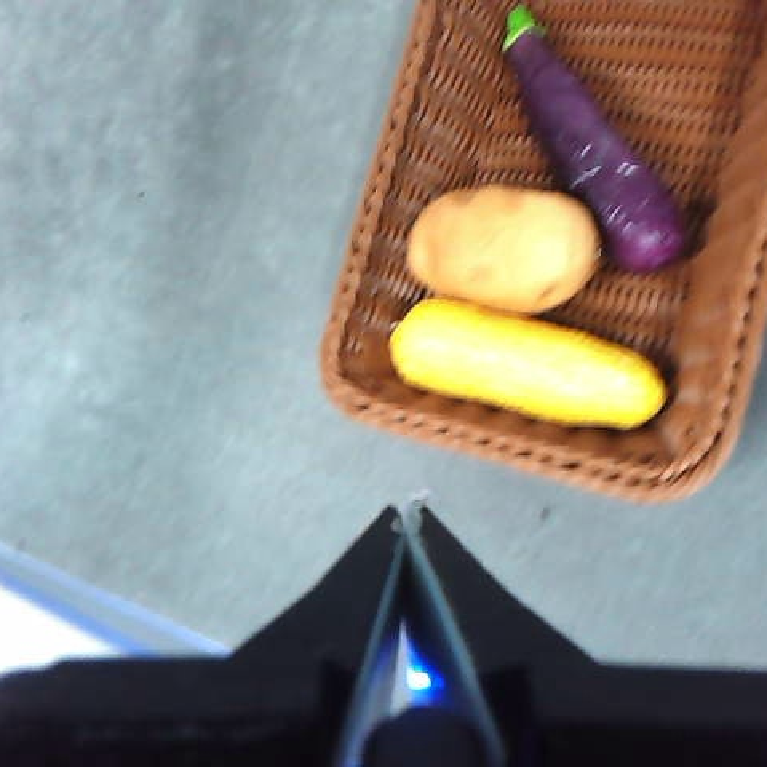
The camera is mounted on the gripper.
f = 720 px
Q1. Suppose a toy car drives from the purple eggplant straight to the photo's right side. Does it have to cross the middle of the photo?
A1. no

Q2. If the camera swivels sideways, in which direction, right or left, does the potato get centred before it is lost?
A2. right

